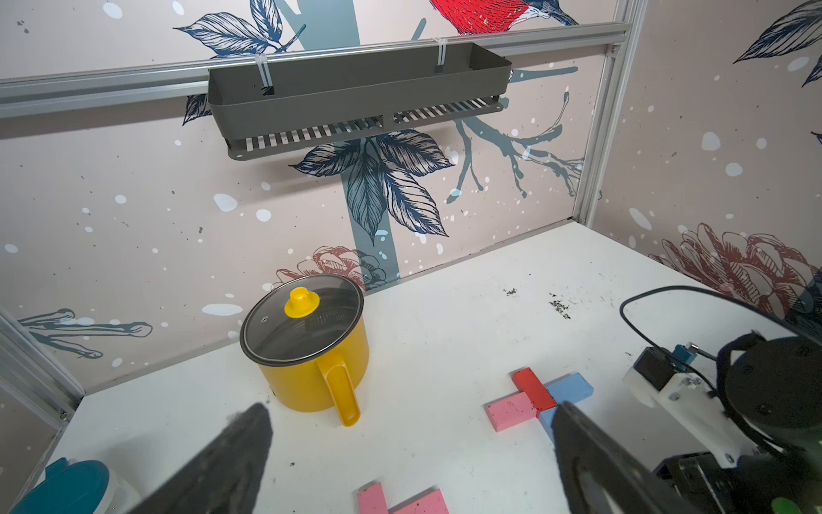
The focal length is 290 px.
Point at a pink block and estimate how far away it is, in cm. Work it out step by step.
Pixel: (512, 411)
Opposite edges: (490, 419), (532, 403)
Apparent size = sqrt((532 - 490)^2 + (419 - 403)^2) = 45 px
Real size ≈ 6.3 cm
Distance = focal length * real size / apparent size = 290 * 6.3 / 45 = 40.6 cm
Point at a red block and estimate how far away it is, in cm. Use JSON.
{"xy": [526, 381], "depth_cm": 42.2}
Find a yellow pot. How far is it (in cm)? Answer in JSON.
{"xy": [304, 338], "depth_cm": 37.5}
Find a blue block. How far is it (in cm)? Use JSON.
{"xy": [572, 389], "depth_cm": 40.5}
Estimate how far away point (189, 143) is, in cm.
44.0
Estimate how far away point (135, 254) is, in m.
0.47
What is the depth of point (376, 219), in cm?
62.1
